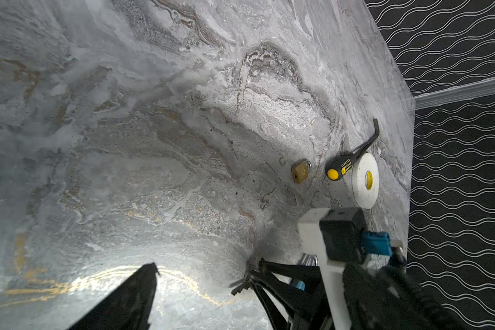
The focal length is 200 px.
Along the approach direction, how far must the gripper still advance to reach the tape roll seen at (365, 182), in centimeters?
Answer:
About 32.4 centimeters along the axis.
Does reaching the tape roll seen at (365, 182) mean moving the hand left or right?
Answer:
Pretty sure it's right.
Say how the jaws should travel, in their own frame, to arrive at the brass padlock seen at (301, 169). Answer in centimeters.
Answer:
Go 8.0 centimeters to the right, 5.3 centimeters down and 20.1 centimeters forward.
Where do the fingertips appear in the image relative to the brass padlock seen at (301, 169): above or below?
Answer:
In the image, the fingertips are below the brass padlock seen at (301, 169).
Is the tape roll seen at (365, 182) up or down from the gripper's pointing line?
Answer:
To aim directly at the tape roll seen at (365, 182), the end effector must shift, in its own frame, down.
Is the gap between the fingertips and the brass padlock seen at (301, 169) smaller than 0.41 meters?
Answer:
Yes.
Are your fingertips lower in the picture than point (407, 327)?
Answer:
No.
